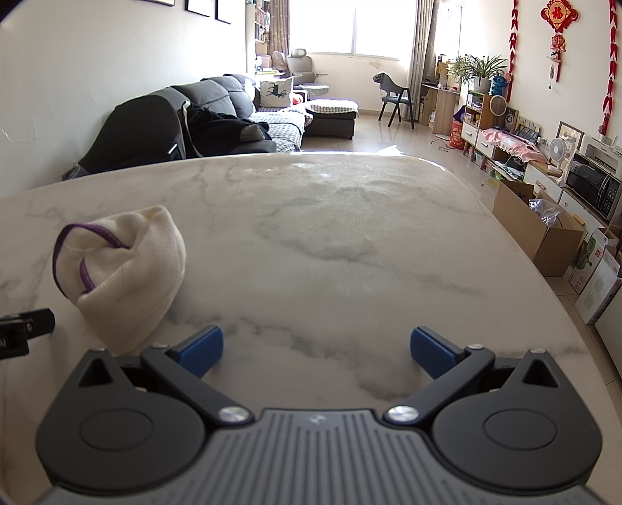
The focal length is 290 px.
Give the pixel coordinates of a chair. (396, 97)
